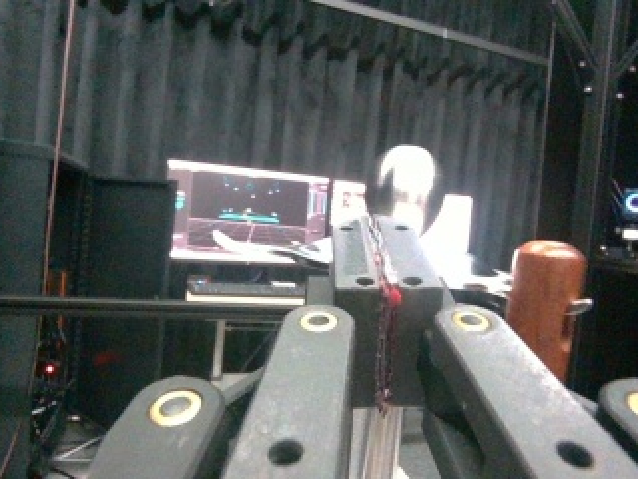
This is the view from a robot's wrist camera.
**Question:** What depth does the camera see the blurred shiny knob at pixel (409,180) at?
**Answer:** 0.16 meters

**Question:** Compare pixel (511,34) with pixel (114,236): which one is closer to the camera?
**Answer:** pixel (114,236)

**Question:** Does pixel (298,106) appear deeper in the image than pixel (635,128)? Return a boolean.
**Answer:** true

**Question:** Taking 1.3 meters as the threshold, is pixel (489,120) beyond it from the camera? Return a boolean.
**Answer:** true

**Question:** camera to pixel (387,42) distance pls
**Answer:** 2.15 meters

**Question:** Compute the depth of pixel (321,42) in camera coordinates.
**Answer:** 2.06 meters

